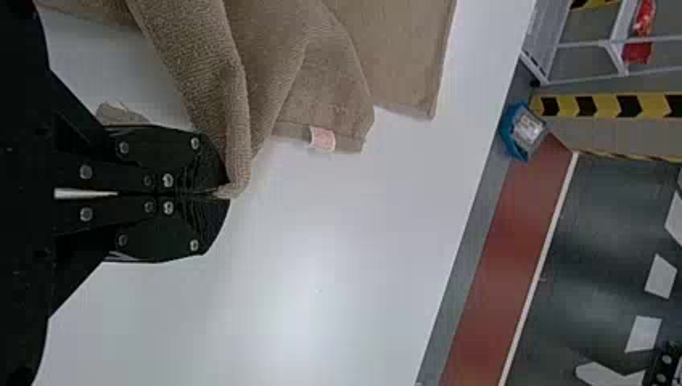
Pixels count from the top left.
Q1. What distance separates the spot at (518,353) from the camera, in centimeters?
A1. About 272.6 cm.

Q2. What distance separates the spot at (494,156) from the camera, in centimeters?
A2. About 200.4 cm.

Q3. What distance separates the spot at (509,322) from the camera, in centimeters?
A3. About 252.1 cm.

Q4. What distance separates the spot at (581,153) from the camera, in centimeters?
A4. About 276.1 cm.

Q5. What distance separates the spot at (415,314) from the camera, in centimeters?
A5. About 49.2 cm.

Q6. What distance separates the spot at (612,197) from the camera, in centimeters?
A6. About 339.4 cm.

